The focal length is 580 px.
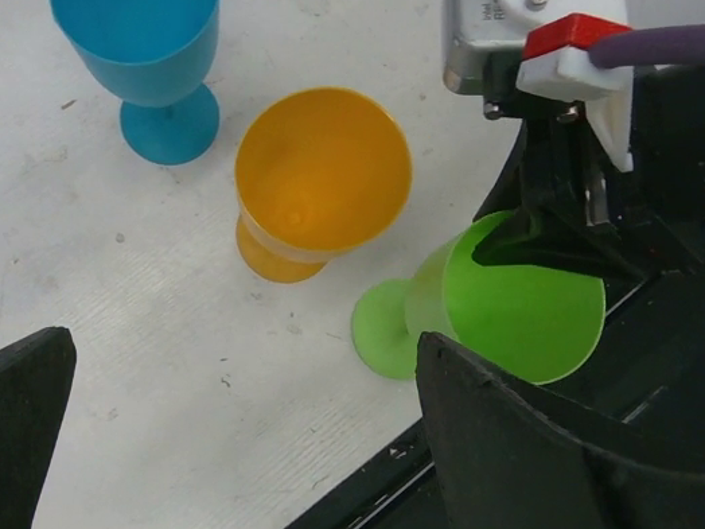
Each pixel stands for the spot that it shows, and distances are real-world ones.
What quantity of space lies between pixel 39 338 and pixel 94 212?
313 mm

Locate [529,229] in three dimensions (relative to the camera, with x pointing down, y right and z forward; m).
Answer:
(-0.015, 0.073, 0.258)

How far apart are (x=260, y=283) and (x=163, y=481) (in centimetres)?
15.7

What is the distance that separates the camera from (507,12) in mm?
164

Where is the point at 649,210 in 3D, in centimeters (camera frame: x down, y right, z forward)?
(-1.7, 9.6, 20.6)

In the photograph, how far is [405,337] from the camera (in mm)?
442

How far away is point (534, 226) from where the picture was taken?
0.250 metres

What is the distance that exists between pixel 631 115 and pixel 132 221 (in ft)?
1.064

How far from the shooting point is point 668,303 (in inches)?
19.59

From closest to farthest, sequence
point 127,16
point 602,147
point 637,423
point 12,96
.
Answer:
1. point 602,147
2. point 127,16
3. point 12,96
4. point 637,423

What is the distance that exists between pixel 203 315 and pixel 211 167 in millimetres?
112

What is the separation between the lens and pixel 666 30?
13.8 centimetres

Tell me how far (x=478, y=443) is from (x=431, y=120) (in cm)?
39.7

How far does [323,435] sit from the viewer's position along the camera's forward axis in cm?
42.4

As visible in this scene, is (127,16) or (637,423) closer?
(127,16)

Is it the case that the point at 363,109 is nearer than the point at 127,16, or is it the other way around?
the point at 363,109

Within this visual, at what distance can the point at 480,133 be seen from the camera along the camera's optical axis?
485mm

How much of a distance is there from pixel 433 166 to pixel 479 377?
376mm

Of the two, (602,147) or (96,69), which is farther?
(96,69)

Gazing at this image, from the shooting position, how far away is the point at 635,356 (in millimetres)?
485

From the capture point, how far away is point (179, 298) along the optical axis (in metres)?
0.413

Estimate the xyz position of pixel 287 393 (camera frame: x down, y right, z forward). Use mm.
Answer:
(94, -48, 422)

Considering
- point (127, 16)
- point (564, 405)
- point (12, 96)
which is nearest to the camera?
point (564, 405)
